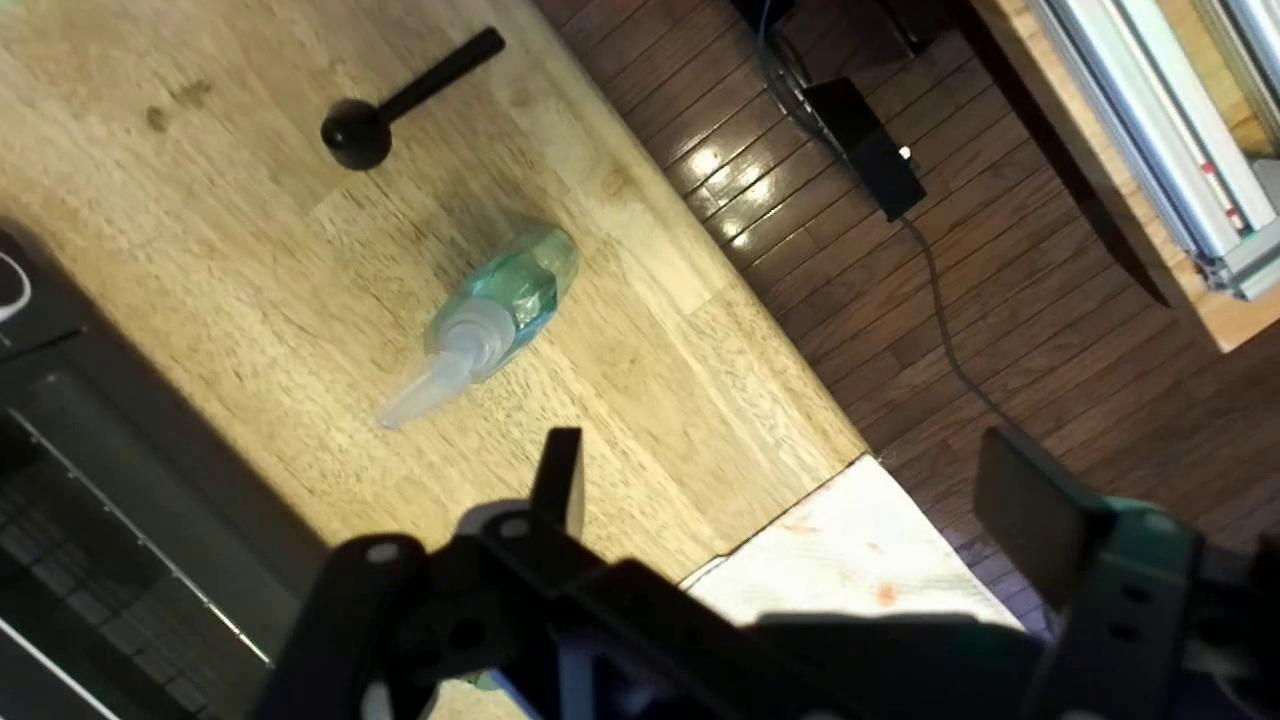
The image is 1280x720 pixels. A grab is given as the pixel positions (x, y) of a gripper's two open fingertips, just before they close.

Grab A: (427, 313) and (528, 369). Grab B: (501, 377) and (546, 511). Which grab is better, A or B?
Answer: A

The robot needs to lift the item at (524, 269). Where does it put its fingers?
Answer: [[430, 296], [504, 415]]

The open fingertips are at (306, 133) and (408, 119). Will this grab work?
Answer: Yes

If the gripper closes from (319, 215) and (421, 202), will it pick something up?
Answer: No

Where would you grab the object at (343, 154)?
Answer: [[315, 135], [401, 137]]

